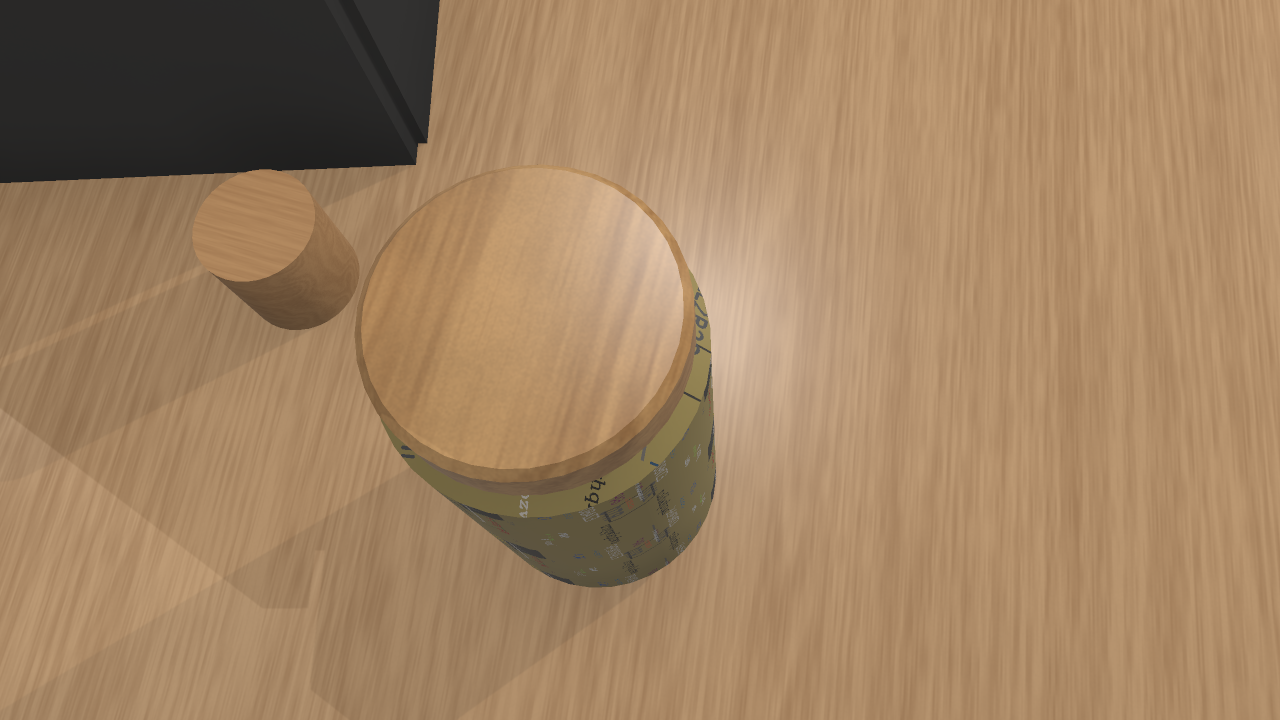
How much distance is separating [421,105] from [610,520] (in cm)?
20.7

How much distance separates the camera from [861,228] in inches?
13.24

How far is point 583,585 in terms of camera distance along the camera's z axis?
0.963 ft

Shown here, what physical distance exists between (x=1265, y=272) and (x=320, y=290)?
1.015 ft

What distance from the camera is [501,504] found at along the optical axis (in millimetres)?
194

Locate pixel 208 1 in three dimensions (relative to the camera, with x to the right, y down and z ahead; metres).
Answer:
(-0.122, -0.102, 0.278)

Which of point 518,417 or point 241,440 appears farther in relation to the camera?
point 241,440

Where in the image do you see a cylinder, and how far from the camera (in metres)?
(276, 249), 0.306 metres

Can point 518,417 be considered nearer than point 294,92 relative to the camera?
Yes

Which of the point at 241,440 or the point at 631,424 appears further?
the point at 241,440

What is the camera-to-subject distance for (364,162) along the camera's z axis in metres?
0.359

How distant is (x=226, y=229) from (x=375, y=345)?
0.151 meters

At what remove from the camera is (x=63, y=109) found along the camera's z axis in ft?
1.075

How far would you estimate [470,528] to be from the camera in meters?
0.311

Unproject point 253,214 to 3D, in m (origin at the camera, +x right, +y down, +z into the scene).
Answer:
(-0.123, -0.046, 0.311)

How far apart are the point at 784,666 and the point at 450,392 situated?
0.512 ft

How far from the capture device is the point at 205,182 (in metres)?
0.365

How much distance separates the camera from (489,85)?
0.370 metres
